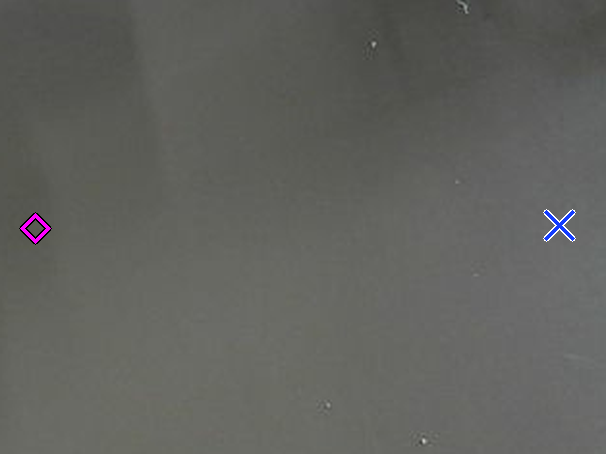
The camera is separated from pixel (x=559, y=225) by 41.1 cm.
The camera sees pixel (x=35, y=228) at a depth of 40.1 cm.
